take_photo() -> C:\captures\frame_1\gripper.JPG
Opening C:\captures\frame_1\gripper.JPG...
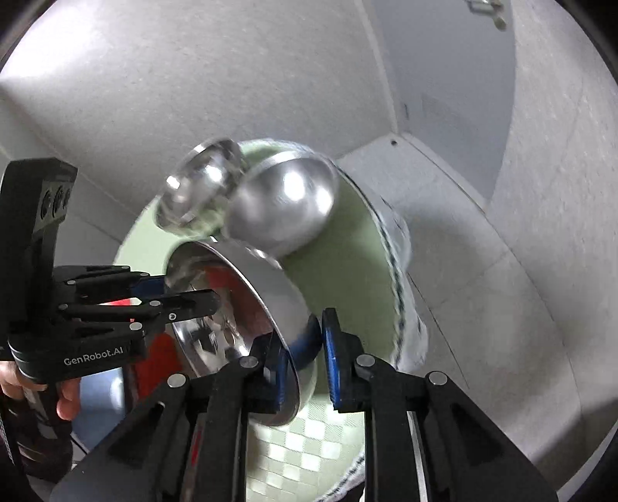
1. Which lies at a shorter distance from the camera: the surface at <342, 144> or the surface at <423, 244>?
surface at <423, 244>
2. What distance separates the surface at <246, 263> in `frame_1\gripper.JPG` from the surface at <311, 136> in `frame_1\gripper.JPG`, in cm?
155.0
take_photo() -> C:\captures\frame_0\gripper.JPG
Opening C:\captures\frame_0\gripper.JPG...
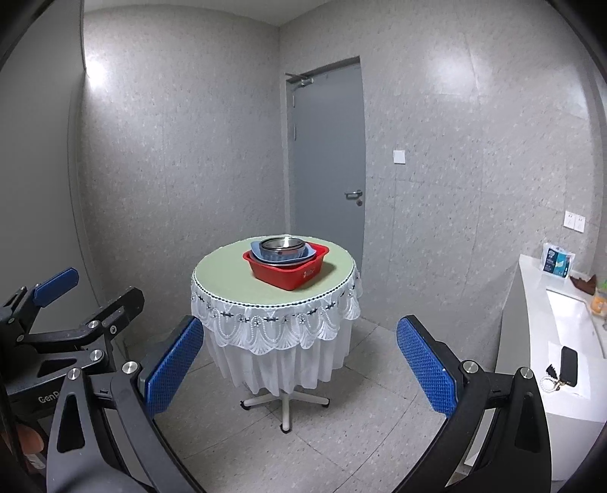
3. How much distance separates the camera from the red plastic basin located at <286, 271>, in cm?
67.1
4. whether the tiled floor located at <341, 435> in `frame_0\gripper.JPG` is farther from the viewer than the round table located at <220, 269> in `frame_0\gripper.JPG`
Yes.
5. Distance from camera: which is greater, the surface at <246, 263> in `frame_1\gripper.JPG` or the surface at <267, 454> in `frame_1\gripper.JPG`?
surface at <267, 454> in `frame_1\gripper.JPG`
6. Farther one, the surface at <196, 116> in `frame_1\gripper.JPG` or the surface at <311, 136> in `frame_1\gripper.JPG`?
surface at <311, 136> in `frame_1\gripper.JPG`
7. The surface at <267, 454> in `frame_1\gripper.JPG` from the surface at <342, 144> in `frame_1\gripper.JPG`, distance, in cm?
173.1
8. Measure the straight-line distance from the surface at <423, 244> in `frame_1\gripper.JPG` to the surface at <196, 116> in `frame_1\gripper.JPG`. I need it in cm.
142.0
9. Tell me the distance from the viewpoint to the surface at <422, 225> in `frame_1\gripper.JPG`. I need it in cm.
118.1
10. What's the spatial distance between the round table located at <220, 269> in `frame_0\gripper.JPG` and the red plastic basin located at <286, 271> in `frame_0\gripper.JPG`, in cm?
33.2
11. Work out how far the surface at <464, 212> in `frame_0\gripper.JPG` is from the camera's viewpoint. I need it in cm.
127.4
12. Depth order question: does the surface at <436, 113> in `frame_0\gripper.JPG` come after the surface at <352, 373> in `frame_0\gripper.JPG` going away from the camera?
No.
